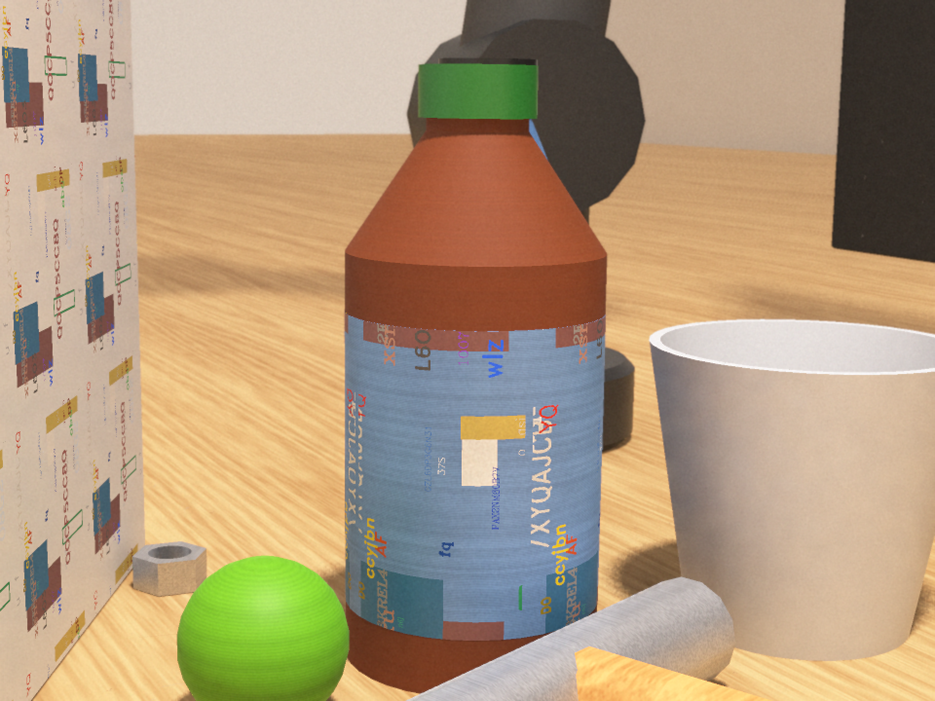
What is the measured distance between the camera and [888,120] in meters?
0.608

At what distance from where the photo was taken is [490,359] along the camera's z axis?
13.55 inches

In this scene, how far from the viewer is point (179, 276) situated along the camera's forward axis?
1.165m

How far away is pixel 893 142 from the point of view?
606mm

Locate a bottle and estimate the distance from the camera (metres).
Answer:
(470, 392), 0.345 metres

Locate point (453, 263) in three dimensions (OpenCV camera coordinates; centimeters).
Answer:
(-0.3, -2.0, 34.1)

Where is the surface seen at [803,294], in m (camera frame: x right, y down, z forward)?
(0.253, -0.042, 1.101)

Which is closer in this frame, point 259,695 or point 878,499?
point 259,695

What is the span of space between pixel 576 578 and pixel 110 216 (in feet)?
0.556

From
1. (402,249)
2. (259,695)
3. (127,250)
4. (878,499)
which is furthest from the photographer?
(127,250)

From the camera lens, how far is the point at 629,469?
58.0 cm

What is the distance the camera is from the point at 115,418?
0.428 metres

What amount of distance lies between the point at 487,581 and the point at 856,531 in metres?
0.097

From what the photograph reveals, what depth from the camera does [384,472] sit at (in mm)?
357

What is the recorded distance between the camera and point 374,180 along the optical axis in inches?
96.31

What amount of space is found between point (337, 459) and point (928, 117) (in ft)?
0.903

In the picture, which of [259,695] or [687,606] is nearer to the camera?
[259,695]

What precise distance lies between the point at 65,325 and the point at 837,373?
19.6 cm

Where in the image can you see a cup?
(802, 477)
